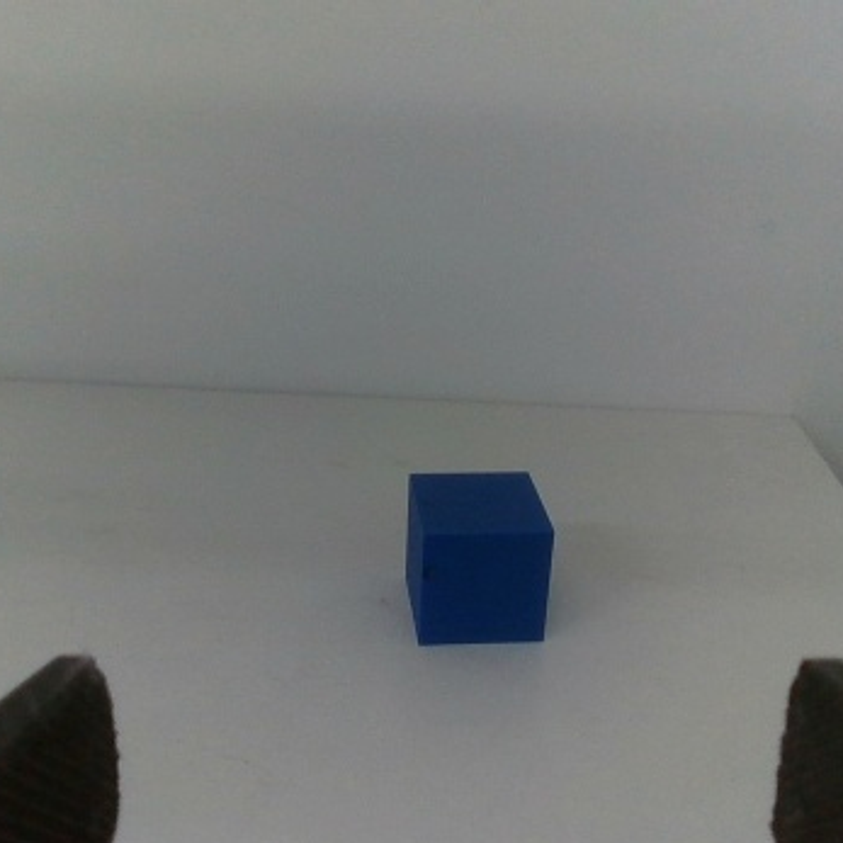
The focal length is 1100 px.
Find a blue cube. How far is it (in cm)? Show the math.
Position in the image: (479, 557)
Edge pixels: (479, 472), (479, 642)
Size in pixels = 642 − 472 = 170 px
Actual size ≈ 6.8 cm
Distance = focal length × actual size ÷ size in pixels = 1100 × 6.8 ÷ 170 = 44.0 cm
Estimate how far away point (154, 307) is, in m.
0.656
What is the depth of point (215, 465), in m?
0.578
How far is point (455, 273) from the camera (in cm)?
63.4
